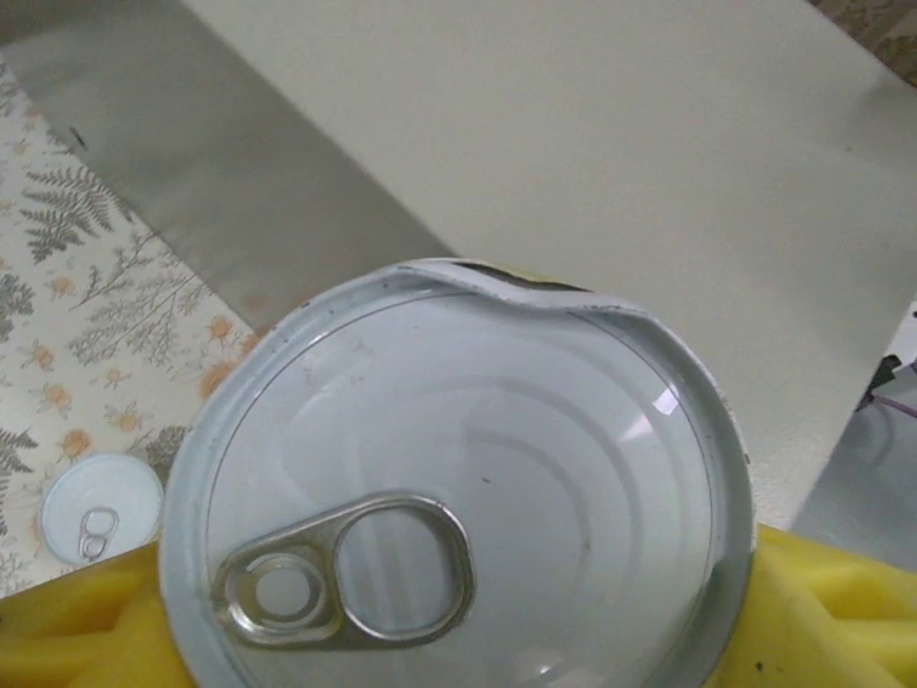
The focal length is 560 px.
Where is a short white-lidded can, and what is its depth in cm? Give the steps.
Pixel: (469, 473)
Edge pixels: (171, 473), (747, 473)
Size in the image = 747 − 171 = 576 px
Actual size ≈ 7.2 cm
Distance = focal length × actual size ÷ size in the image = 560 × 7.2 ÷ 576 = 7.0 cm
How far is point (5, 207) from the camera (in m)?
0.48
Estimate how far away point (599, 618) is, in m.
0.07
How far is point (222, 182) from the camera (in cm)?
26.0
